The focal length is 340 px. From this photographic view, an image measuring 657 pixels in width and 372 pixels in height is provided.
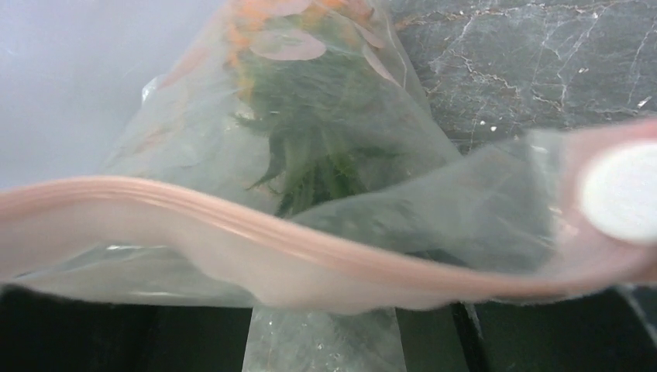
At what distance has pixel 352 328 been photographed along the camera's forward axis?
0.548 feet

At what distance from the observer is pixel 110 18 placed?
1.473 ft

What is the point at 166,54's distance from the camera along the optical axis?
0.499 metres

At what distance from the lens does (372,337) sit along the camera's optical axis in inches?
6.25

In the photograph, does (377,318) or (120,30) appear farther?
(120,30)

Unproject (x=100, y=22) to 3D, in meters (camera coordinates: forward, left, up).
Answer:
(0.447, 0.305, 0.222)

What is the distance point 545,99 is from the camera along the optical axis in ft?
0.523

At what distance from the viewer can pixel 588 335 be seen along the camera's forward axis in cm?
3.9

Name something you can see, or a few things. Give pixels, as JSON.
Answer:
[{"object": "strip", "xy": [325, 260]}, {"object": "pineapple", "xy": [310, 148]}, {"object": "bag", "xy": [194, 139]}]

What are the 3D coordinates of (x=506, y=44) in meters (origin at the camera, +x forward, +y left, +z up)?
(0.188, -0.102, 0.081)

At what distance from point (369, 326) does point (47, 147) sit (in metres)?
0.575

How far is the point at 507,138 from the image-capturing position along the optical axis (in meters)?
0.163

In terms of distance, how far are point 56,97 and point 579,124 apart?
0.598 m

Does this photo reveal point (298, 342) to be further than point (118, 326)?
Yes

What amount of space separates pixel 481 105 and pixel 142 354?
0.183 metres

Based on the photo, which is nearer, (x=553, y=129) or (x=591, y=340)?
(x=591, y=340)

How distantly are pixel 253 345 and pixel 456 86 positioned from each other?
0.646 feet

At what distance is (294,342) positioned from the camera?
185mm
